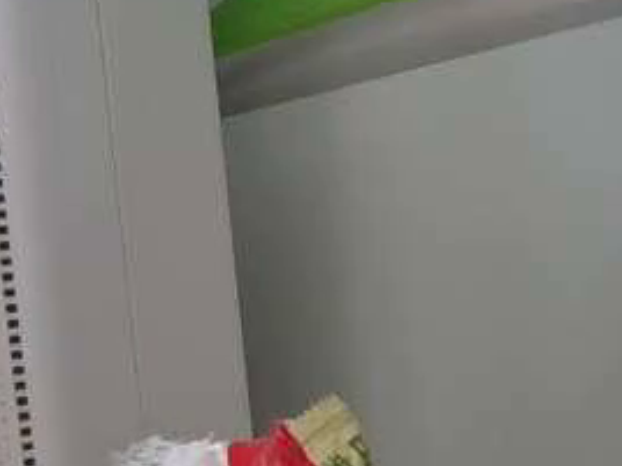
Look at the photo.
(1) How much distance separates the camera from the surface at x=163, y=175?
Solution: Looks like 92.0 centimeters.
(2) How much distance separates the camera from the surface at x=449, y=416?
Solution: Looks like 113.0 centimeters.
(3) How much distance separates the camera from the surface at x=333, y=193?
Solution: Looks like 121.5 centimeters.
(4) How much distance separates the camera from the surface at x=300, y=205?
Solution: Looks like 124.9 centimeters.
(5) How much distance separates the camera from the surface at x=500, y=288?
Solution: Looks like 107.9 centimeters.
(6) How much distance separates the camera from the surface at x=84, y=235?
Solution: Looks like 83.2 centimeters.
